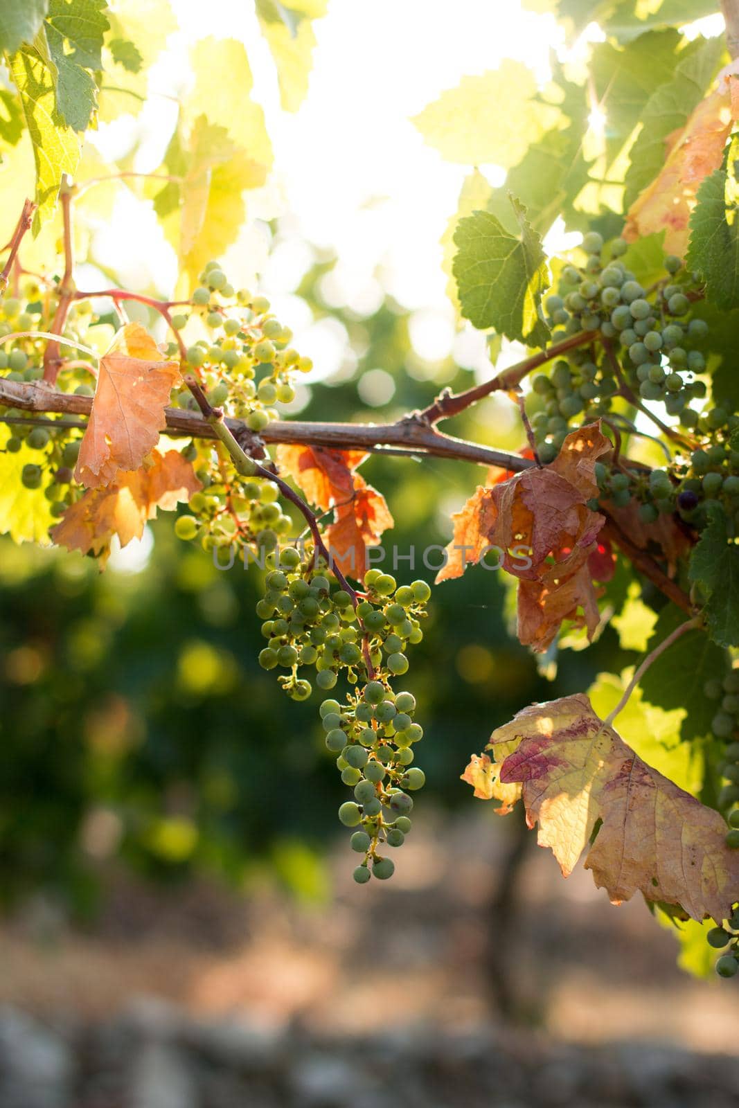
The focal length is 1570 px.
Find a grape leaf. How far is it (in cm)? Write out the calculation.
Pixel: (541, 537)
Endpoints: (523, 642), (572, 432)
Span in pixels = √((572 − 523)² + (642 − 432)²) = 216 px
Actual span ≈ 8.8 cm
Distance from the camera = focal length × actual span / span in pixels = 1570 × 8.8 / 216 = 64.0 cm
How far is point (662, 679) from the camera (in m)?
0.75
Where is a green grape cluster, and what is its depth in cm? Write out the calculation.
Pixel: (370, 674)
Endpoints: (310, 554), (390, 873)
Span in pixels = √((390 − 310)² + (873 − 554)²) = 329 px
Actual span ≈ 12.6 cm
Distance from the camera = focal length × actual span / span in pixels = 1570 × 12.6 / 329 = 60.1 cm
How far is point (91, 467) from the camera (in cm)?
60.0
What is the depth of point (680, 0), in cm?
74.8
